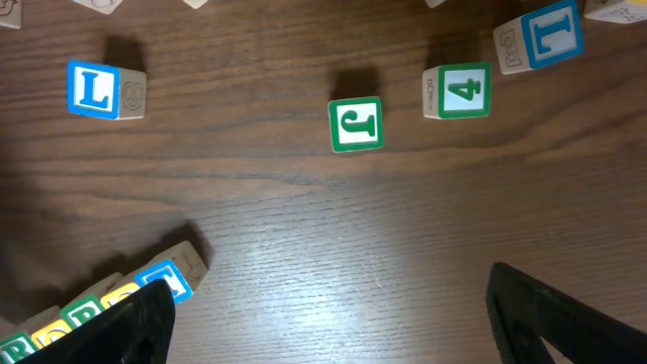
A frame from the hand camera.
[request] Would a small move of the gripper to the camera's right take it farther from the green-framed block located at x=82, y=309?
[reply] Yes.
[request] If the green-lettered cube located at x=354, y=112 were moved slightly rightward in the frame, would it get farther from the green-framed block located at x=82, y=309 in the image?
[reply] Yes.
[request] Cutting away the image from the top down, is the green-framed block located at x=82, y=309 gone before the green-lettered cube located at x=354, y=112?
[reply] No.
